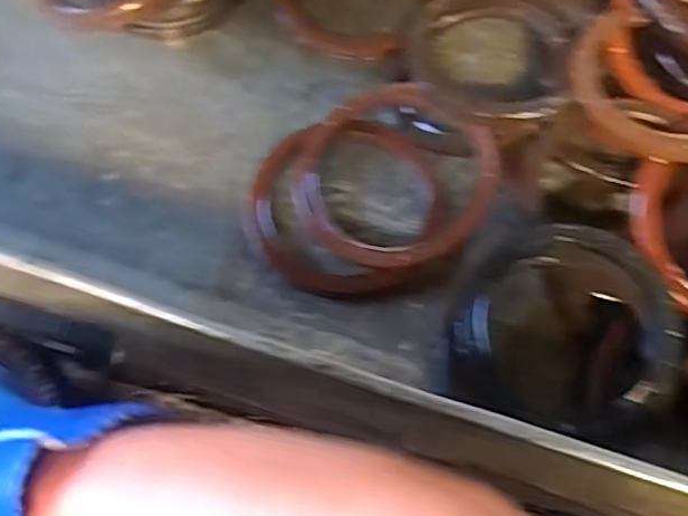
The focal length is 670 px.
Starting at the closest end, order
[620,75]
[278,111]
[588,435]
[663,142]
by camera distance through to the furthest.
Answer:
1. [588,435]
2. [663,142]
3. [620,75]
4. [278,111]

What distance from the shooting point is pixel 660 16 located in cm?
51.5

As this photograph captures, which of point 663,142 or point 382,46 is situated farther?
point 382,46

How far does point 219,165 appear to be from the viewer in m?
0.560

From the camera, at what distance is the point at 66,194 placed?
544 millimetres

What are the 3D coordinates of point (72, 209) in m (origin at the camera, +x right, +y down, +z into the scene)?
(-0.214, -0.039, 0.539)

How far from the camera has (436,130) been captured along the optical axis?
56.9cm

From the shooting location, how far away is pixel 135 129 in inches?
22.77

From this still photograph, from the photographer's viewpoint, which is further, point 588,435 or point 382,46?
point 382,46

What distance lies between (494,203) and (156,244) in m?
0.265

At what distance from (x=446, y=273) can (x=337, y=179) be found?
0.120m

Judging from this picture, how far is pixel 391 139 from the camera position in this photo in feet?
1.806

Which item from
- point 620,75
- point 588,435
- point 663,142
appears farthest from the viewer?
point 620,75

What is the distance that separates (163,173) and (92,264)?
97mm

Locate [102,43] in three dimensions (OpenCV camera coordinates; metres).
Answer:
(-0.214, -0.191, 0.602)

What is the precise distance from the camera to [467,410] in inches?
15.02

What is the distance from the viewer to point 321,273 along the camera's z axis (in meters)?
0.518

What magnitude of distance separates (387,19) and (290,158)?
0.554ft

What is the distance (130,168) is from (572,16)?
1.262 feet

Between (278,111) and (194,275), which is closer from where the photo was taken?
(194,275)

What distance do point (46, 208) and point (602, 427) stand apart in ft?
1.443

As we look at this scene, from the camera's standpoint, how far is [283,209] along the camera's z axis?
537 mm

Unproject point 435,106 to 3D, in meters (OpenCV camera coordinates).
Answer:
(0.078, -0.130, 0.571)
